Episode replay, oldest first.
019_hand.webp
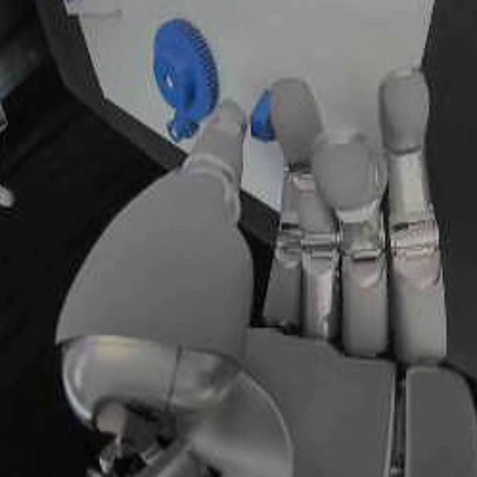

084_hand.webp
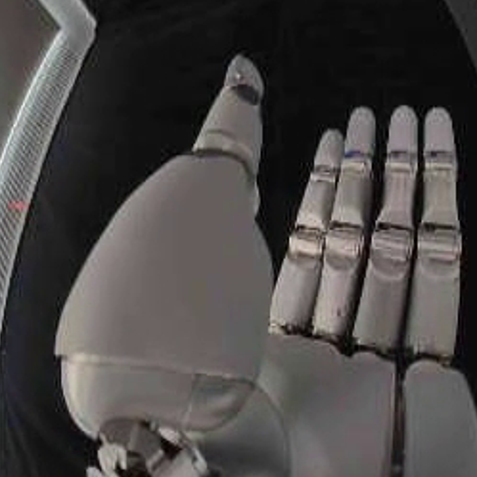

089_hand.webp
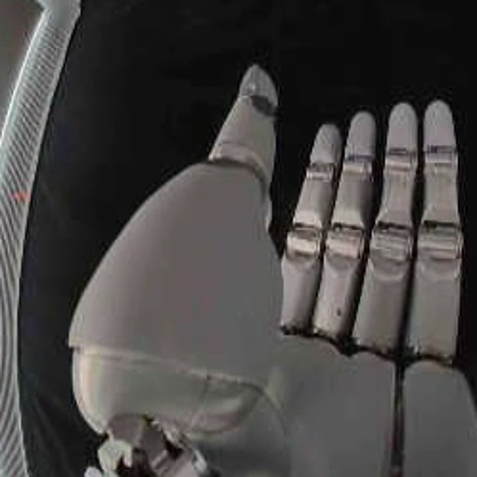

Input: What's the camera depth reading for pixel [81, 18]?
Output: Roughly 1237 mm from the viewpoint.
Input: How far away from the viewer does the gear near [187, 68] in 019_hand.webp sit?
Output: It's about 140 mm away.
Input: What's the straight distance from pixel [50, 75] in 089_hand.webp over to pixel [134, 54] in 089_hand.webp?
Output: Just about 749 mm.
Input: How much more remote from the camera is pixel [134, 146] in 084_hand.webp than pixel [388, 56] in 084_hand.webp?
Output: Pixel [134, 146] in 084_hand.webp is 328 mm farther back.
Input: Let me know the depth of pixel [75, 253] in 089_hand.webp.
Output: About 841 mm.
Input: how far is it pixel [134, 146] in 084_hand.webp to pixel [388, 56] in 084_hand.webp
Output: I'd say 879 mm.
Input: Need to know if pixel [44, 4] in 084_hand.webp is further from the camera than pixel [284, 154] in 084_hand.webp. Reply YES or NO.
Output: YES
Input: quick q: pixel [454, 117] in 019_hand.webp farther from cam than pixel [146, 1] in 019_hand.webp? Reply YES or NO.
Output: NO
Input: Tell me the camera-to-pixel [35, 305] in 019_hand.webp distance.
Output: 597 mm.
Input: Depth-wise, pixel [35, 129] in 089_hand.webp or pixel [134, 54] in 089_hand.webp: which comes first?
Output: Pixel [134, 54] in 089_hand.webp is closest.
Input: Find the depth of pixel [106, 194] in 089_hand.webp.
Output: About 813 mm from the camera.
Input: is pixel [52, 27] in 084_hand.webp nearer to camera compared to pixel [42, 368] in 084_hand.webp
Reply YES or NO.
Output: NO
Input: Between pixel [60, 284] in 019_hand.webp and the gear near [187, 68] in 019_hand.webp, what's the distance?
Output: Roughly 689 mm in a straight line.
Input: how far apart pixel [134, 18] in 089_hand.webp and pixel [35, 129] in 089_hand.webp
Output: Roughly 719 mm in a straight line.
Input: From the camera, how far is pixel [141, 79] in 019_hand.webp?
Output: Estimated at 220 mm.
